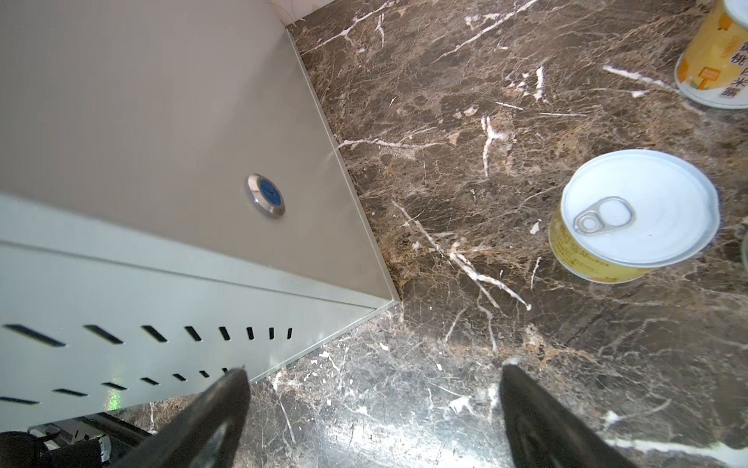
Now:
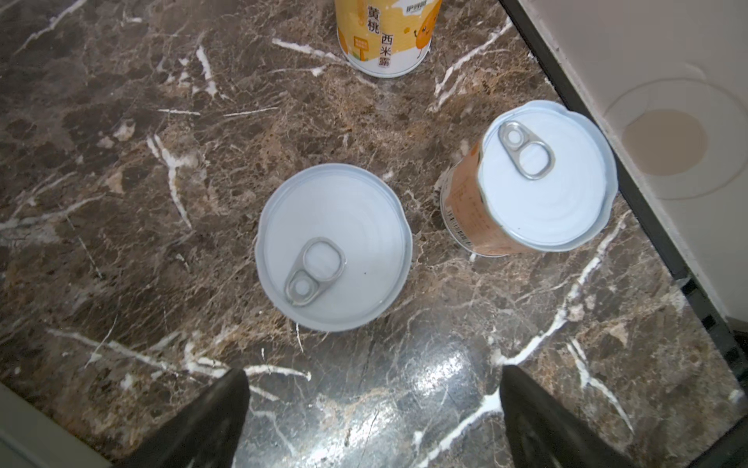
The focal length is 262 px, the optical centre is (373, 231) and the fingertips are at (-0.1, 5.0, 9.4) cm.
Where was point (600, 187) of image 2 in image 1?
out of view
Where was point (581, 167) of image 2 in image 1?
out of view
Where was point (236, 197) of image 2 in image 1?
[525, 168]
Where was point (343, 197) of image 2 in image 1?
[654, 177]
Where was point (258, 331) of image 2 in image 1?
[503, 257]
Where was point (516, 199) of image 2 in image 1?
out of view
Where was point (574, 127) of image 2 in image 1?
out of view
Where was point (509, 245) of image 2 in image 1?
out of view
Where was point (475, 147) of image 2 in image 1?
out of view
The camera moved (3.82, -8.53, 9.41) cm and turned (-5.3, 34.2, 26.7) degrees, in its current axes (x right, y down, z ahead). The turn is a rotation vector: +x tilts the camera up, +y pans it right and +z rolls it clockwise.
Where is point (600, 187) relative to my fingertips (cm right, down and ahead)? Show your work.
Match in image 1: out of view, so can't triangulate
Estimated depth ≈ 13.6 cm
Right of the camera = (x - centre x) * depth / focal length = (600 - 373) * 13.6 / 262 = 11.8 cm
Down from the camera = (y - centre y) * depth / focal length = (187 - 231) * 13.6 / 262 = -2.3 cm
From the fingertips = (right, down, depth) - fingertips = (11.8, -2.3, 13.6) - (-0.1, 5.0, 9.4) = (11.9, -7.3, 4.2) cm
Would closing now pinch that exact spot? no
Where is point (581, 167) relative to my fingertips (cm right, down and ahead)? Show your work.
Match in image 1: out of view, so can't triangulate
Estimated depth ≈ 13.7 cm
Right of the camera ≈ 10.9 cm
Down from the camera ≈ -3.1 cm
From the fingertips = (right, down, depth) - fingertips = (10.9, -3.1, 13.7) - (-0.1, 5.0, 9.4) = (11.0, -8.1, 4.3) cm
Would closing now pinch that exact spot? no
